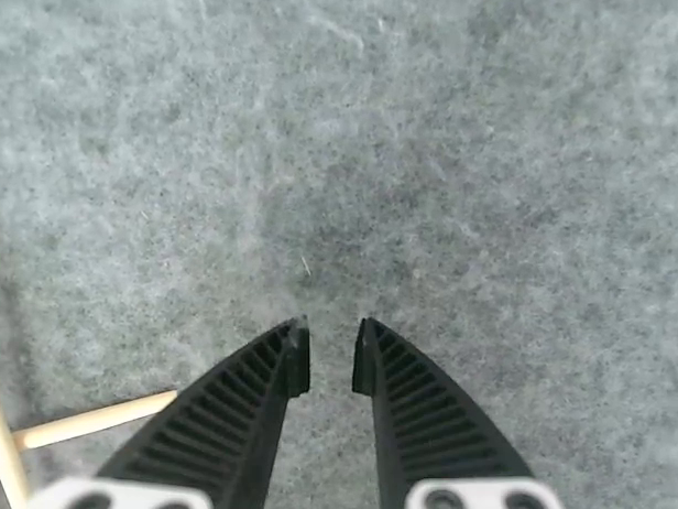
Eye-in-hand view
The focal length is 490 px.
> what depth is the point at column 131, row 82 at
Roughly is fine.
about 14 cm
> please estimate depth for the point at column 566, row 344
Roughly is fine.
about 14 cm
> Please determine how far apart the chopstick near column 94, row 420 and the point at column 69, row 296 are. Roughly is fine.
about 4 cm
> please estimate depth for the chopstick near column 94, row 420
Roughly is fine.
about 14 cm
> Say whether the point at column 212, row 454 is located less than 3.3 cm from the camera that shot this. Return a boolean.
false
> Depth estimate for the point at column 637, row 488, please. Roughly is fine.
about 14 cm
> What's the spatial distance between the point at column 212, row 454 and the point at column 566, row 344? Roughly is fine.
about 10 cm
